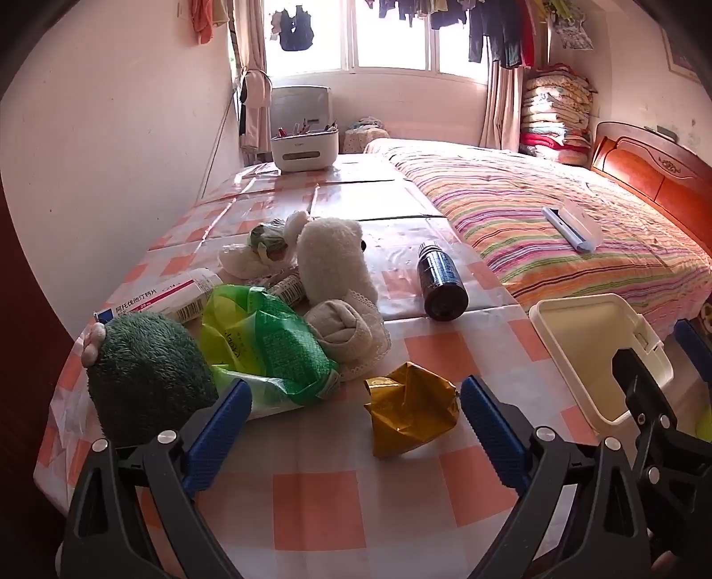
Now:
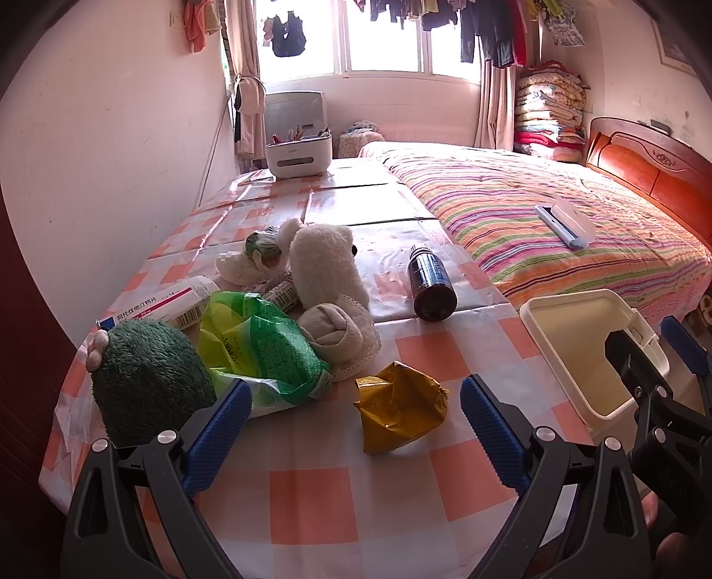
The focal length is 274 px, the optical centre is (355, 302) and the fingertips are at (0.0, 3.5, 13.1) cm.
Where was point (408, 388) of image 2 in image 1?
[421, 390]
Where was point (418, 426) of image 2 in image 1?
[430, 430]
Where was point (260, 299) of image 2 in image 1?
[266, 294]
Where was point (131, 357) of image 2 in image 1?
[128, 353]
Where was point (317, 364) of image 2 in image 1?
[325, 363]
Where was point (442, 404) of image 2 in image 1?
[455, 407]
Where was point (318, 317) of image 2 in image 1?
[327, 314]
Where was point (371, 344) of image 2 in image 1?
[380, 343]
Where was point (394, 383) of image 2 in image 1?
[406, 385]
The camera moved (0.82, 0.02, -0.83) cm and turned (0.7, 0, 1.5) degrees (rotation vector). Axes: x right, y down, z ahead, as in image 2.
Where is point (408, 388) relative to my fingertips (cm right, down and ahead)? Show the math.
Match in image 1: (421, 390)
Lens distortion: small
With the camera's turn undone = (421, 390) rotated by (-0.7, 0, -1.5) degrees = (424, 392)
Disparity in x = 424 - 408 = 16 px
Pixels from centre = 424 - 355 = 69 px
Depth = (focal length × move right - pixels from centre × move ahead) / disparity = (274 × 0.82 - 69 × (-0.83)) / 16 = (224.68 - (-57.27)) / 16 = 281.95 / 16 = 17.6 cm
Right of the camera ≈ 3.6 cm
Down from the camera ≈ 5.8 cm
Offset = (right, down, depth) - fingertips = (3.6, 5.8, 17.6) - (0.0, 3.5, 13.1) = (3.6, 2.3, 4.5) cm
Between the fingers? no
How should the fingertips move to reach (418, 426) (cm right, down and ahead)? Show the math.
Match in image 1: (430, 430)
Lens distortion: too large to triangulate
Depth by eye ≈ 16.2 cm
Right of the camera ≈ 4.1 cm
Down from the camera ≈ 8.1 cm
Offset = (right, down, depth) - fingertips = (4.1, 8.1, 16.2) - (0.0, 3.5, 13.1) = (4.1, 4.6, 3.1) cm
Between the fingers? no
